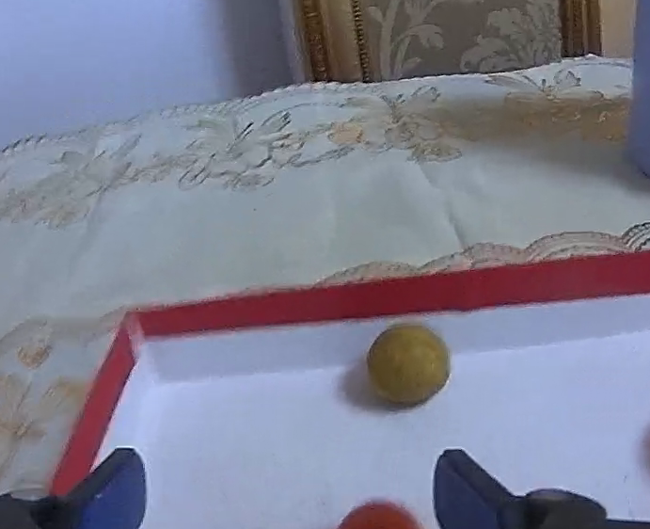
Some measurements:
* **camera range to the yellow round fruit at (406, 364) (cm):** 23
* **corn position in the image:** Not in the image
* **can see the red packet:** No
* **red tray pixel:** (499, 276)
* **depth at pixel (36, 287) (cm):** 36
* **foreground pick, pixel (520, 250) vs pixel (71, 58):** pixel (520, 250)
